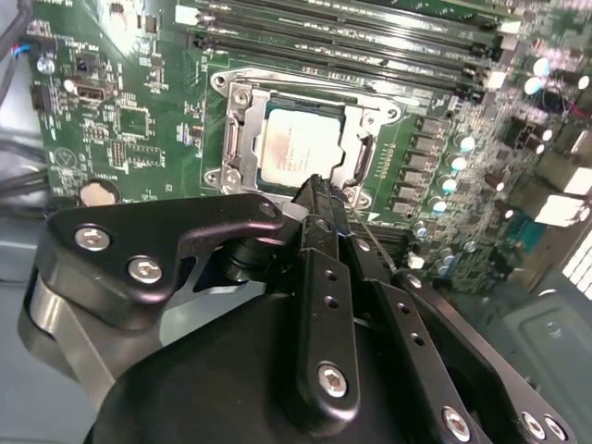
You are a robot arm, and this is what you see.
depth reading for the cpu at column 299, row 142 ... 200 mm
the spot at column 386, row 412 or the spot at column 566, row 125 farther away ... the spot at column 566, row 125
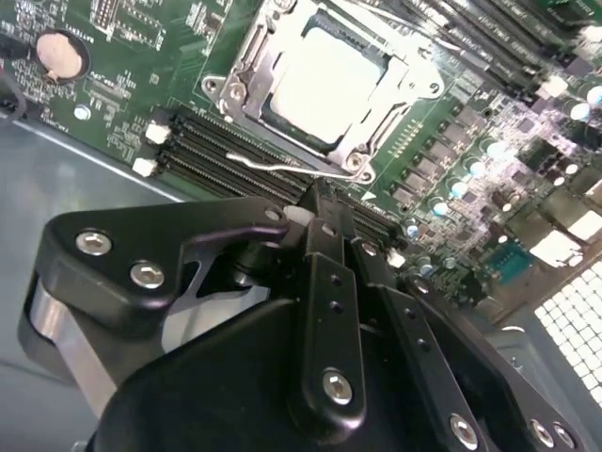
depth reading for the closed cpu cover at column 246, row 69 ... 173 mm
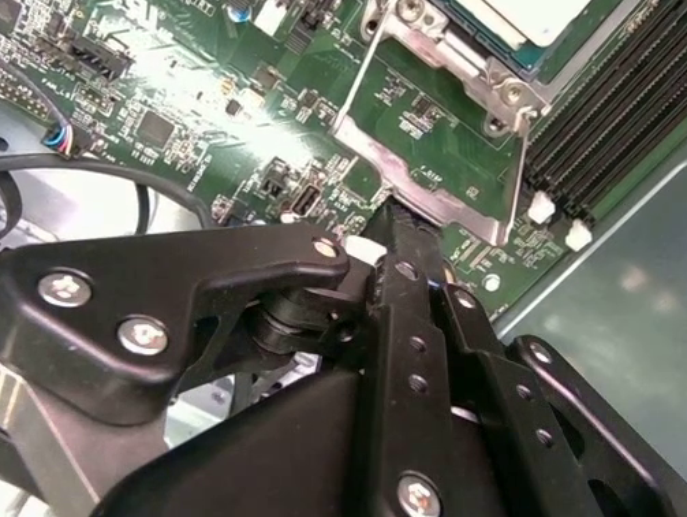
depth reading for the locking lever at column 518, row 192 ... 199 mm
